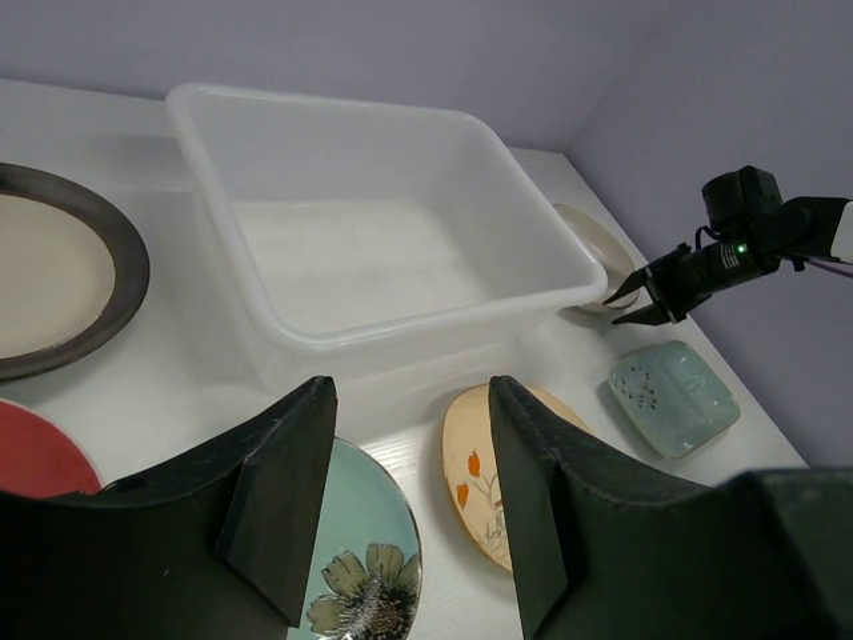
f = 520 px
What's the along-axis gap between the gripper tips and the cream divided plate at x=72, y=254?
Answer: 0.246m
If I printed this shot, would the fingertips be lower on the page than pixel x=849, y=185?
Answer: yes
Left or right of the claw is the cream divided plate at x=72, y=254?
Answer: left
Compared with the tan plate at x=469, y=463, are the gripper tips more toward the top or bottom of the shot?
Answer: top
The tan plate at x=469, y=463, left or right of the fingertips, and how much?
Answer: 0.044m right
